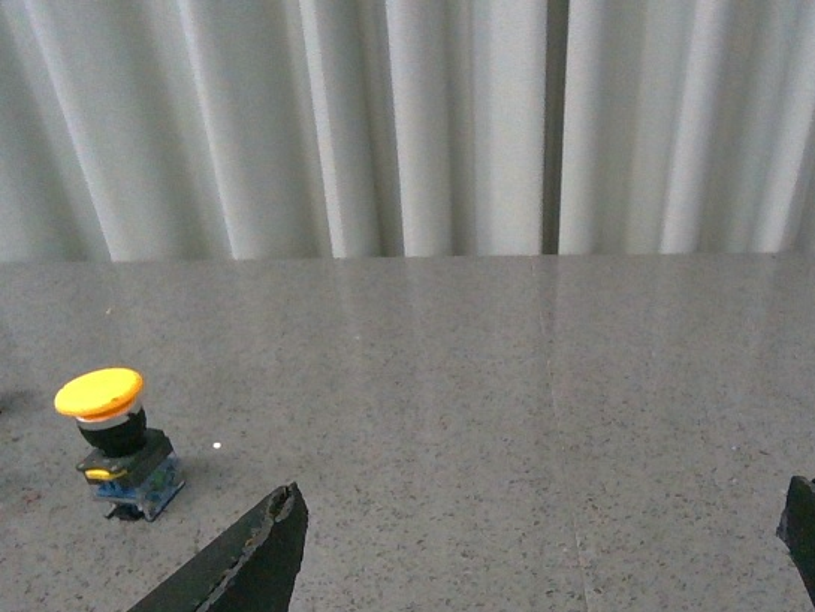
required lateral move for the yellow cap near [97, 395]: Left.
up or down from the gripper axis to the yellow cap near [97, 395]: Down.
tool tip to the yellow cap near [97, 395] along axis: 16.5 centimeters.
